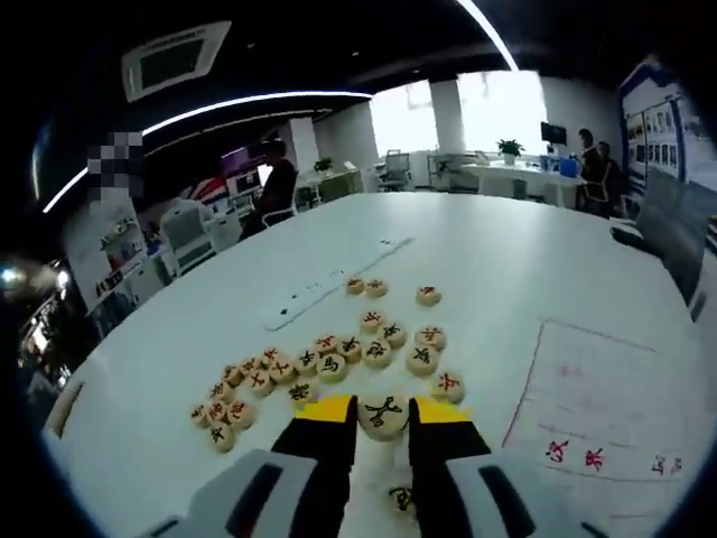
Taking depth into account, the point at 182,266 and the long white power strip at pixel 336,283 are 2.3 metres apart.
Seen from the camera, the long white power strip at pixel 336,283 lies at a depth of 0.4 metres.
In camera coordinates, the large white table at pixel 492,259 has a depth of 0.3 metres.
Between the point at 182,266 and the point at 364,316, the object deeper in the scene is the point at 182,266.
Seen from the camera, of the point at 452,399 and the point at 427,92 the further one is the point at 427,92.
